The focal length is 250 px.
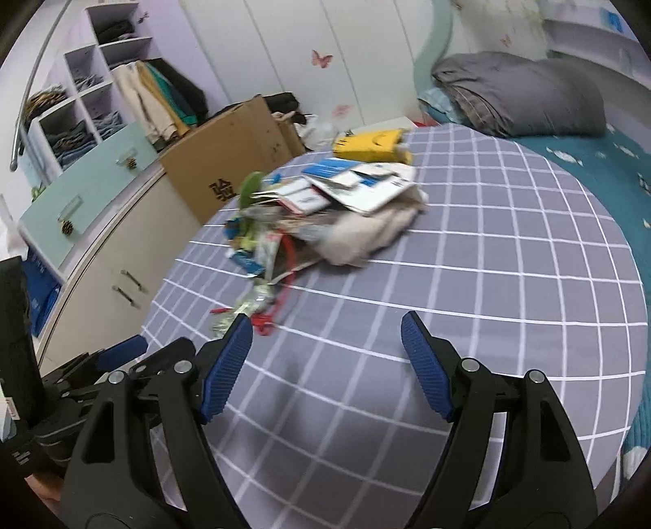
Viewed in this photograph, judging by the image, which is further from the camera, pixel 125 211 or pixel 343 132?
pixel 343 132

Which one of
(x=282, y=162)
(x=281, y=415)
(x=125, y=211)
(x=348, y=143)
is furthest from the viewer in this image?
(x=282, y=162)

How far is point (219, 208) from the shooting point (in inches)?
41.72

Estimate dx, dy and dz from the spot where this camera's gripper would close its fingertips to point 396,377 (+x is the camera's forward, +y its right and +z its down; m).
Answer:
(0.004, 0.041, 0.039)

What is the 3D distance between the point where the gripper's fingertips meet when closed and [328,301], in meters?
0.067

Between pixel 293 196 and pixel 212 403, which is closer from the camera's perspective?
pixel 212 403

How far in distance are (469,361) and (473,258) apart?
0.123 meters

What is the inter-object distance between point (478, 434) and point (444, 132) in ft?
1.325

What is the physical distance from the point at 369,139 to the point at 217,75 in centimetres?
148.9

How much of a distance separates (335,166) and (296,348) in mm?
176

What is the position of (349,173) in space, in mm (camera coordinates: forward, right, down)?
(227, 22, -74)

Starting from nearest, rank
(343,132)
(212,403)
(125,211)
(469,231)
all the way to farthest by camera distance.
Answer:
(212,403)
(469,231)
(125,211)
(343,132)

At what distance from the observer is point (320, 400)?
0.139m

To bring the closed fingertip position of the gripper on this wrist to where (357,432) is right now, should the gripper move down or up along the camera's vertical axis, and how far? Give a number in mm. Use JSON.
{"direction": "down", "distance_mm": 67}

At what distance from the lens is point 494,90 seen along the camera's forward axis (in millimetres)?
687

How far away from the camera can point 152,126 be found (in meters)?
0.885

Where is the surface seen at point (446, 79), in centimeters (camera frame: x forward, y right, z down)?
(96.5, 62.9, -90.5)

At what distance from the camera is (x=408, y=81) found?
1.223 m

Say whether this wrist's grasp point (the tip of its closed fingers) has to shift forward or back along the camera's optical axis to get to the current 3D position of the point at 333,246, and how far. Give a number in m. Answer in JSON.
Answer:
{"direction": "forward", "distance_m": 0.057}

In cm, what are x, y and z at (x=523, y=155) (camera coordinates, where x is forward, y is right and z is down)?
(22.9, 25.2, -12.5)

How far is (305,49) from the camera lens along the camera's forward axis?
1115 mm

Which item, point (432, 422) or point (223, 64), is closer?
point (432, 422)

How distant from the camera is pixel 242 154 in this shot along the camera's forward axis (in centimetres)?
87.8

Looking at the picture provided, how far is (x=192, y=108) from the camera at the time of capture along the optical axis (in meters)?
1.016

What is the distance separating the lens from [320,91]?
131.0cm

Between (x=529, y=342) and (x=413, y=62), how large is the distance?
1631 mm

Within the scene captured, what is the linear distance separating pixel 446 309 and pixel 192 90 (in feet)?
5.200
